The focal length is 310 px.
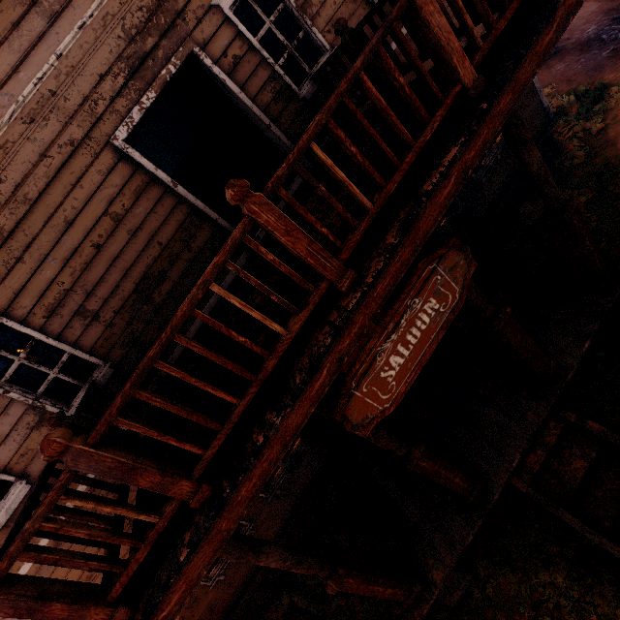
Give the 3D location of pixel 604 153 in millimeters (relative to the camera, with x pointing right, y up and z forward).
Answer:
(6635, 3531, 6996)

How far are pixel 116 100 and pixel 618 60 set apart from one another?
39.5 ft

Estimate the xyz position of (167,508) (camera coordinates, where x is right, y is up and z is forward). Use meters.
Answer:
(-1.02, -1.41, 2.21)

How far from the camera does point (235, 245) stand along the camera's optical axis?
2004mm

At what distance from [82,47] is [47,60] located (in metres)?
0.43

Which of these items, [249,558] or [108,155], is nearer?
[249,558]

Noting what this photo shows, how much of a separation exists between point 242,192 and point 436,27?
1.89 meters

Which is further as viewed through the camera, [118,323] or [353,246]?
[118,323]

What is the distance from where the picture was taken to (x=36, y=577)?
203cm

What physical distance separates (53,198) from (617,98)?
38.8 feet

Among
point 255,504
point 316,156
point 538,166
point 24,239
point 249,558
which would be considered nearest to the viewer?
point 316,156

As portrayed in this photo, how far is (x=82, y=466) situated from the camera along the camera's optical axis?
1.89 m

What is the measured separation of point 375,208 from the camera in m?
2.37

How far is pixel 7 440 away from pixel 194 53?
594cm

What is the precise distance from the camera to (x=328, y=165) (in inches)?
85.2

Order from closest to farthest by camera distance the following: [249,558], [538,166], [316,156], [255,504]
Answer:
[316,156]
[249,558]
[538,166]
[255,504]

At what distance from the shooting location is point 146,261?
4570 millimetres

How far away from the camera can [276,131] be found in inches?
190

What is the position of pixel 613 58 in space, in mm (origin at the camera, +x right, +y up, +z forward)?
(8159, 6754, 8328)

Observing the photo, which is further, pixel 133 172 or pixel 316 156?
pixel 133 172

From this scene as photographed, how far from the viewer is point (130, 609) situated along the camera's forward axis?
2182mm

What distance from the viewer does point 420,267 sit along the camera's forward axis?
2.47 metres

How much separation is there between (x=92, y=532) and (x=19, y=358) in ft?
11.3
